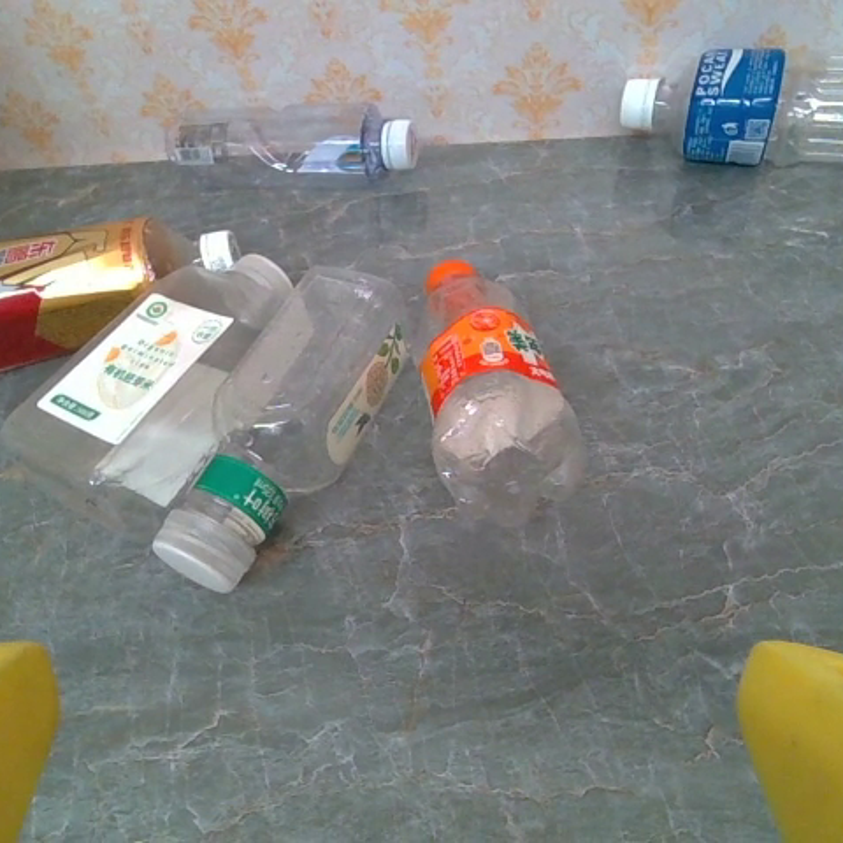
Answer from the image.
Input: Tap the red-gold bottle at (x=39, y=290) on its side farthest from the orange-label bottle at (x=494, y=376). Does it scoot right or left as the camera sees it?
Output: right
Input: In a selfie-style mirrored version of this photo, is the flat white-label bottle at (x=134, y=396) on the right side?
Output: yes
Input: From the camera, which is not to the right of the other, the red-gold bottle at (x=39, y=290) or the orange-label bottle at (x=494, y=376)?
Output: the red-gold bottle
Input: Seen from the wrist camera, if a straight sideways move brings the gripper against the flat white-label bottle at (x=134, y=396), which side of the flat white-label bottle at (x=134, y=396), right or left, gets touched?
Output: right
